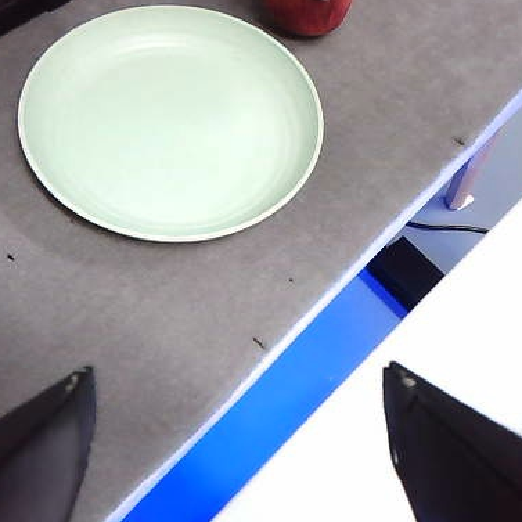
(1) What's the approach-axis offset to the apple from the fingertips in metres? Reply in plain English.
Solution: Only counting the approach direction, the apple is forward of the fingertip plane by 0.38 metres.
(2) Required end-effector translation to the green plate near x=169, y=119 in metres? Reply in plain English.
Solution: From the current fingertip position, the green plate is reached by moving 0.05 metres to the left, 0.01 metres up and 0.33 metres forward.
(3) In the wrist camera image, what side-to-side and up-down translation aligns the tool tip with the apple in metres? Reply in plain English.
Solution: Centering the claw on the apple means moving it 0.05 metres to the right and 0.08 metres up.
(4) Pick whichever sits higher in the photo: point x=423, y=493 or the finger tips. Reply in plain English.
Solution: The finger tips are higher in the photo.
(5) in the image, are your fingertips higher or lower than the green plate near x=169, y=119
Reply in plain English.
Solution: The fingertips are lower in the image.
